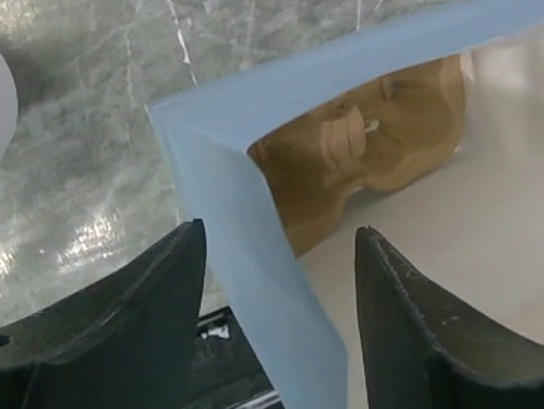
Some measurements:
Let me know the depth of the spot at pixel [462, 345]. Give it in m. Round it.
Roughly 0.08 m.
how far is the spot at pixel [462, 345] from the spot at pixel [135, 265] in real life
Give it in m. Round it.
0.06 m or so.
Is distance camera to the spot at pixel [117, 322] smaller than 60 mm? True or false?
False.
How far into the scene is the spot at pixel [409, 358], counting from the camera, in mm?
About 71 mm from the camera.
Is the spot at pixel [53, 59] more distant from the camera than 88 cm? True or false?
False.
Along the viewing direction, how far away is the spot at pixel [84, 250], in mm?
I'd say 386 mm.
